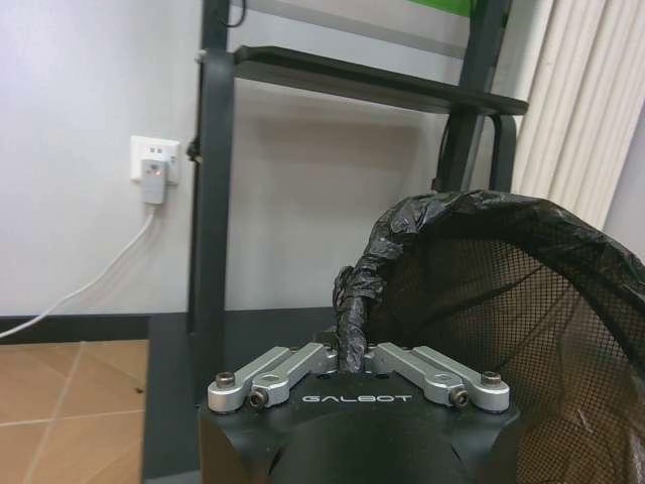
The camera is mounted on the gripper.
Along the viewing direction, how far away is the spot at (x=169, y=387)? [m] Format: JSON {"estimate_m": 0.617}
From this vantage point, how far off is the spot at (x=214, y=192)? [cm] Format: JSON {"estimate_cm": 55.1}
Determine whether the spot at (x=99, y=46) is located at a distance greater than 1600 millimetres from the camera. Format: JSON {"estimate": false}
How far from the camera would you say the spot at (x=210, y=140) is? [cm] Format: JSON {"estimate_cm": 54.1}
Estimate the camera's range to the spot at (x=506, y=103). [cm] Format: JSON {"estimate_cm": 63.3}
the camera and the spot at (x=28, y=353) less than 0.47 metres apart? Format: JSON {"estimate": false}
